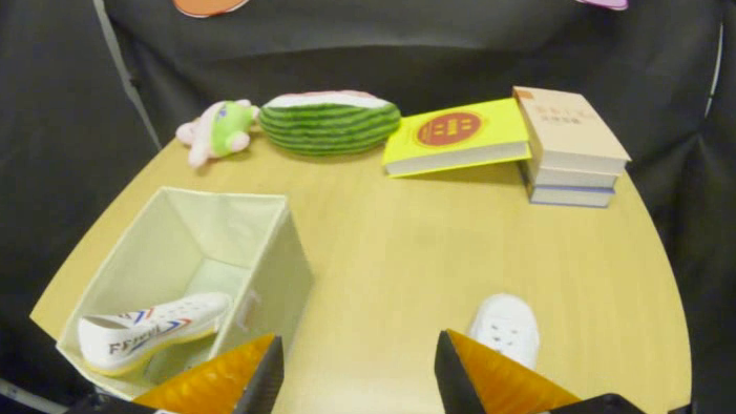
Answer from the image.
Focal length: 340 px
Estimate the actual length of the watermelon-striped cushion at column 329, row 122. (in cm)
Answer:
29.0 centimeters.
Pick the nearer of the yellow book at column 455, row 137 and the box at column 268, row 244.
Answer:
The box.
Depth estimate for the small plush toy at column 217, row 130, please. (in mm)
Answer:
696 millimeters.
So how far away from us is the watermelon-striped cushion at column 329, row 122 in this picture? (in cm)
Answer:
62.7 centimeters.
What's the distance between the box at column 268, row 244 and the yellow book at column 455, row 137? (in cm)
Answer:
42.6 centimeters.
